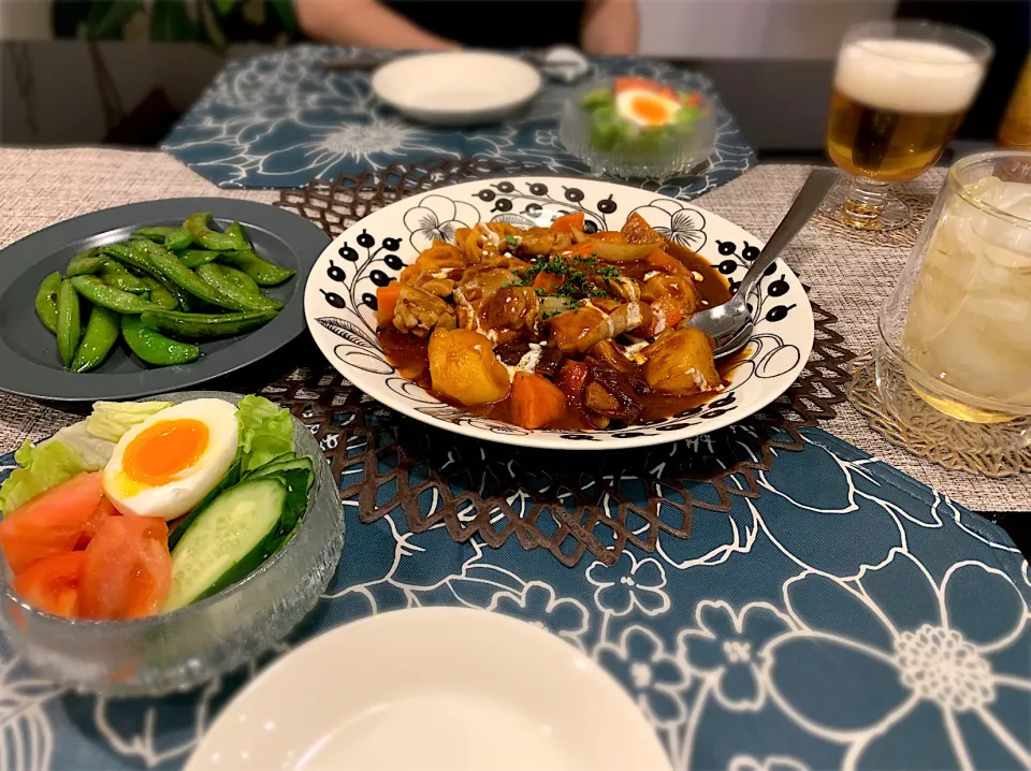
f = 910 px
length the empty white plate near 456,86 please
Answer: About 6.4 inches.
